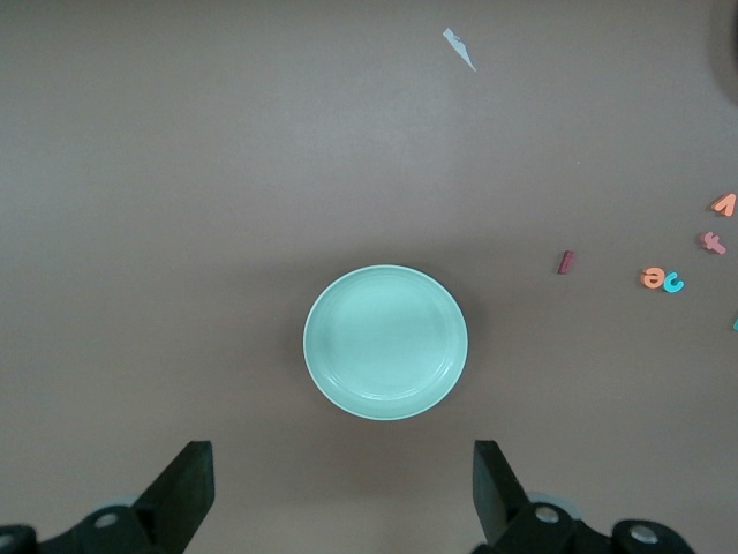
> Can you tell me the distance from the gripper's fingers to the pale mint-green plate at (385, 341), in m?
0.393m
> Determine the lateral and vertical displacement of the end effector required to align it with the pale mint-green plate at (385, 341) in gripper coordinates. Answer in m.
0.026m right; 0.045m down
